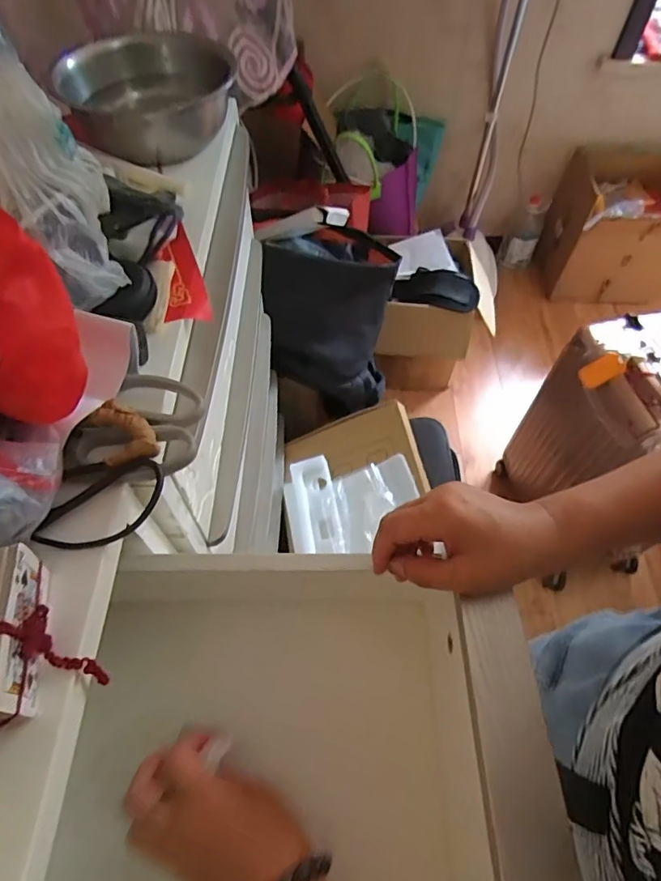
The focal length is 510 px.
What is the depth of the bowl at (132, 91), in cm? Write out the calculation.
Endpoints: (51, 80), (234, 80)
True span: about 21.7 cm
Apparent span = 234 - 51 = 183 px
Depth = focal length * true span / apparent span = 510 * 21.7 / 183 = 60.5 cm
